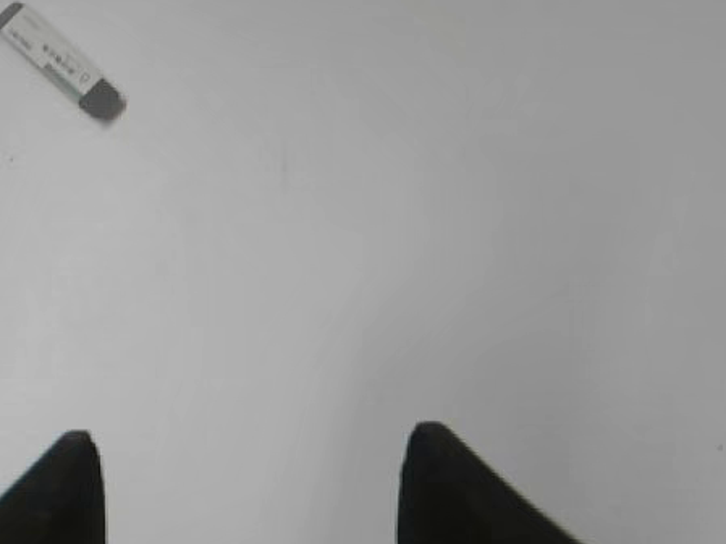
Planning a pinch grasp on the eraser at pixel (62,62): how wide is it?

Around 17 mm.

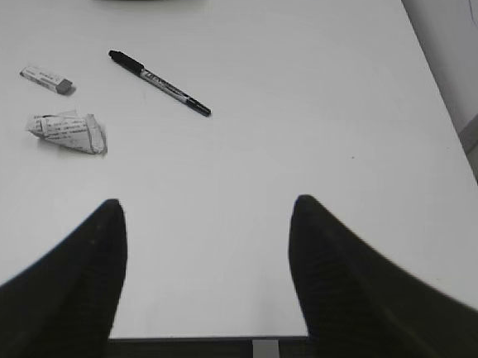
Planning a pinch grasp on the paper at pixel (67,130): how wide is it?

Around 34 mm.

